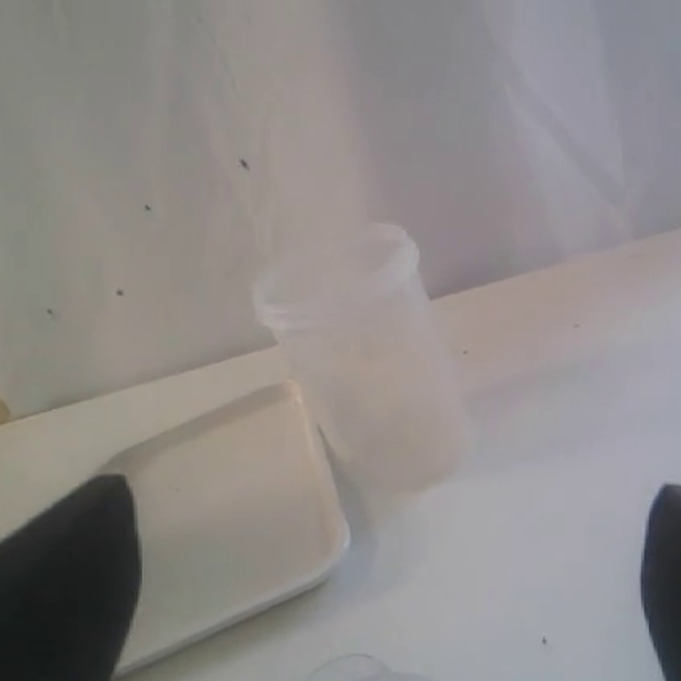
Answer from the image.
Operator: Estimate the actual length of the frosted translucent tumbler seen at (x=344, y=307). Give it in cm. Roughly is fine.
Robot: The object referred to as the frosted translucent tumbler seen at (x=344, y=307) is roughly 16 centimetres long.
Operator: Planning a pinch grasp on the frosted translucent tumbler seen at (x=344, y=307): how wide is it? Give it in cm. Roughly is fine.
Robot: To fit around the frosted translucent tumbler seen at (x=344, y=307), the fingers should spread 9 centimetres.
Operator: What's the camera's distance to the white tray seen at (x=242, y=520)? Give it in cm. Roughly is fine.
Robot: The camera is separated from the white tray seen at (x=242, y=520) by 51 centimetres.
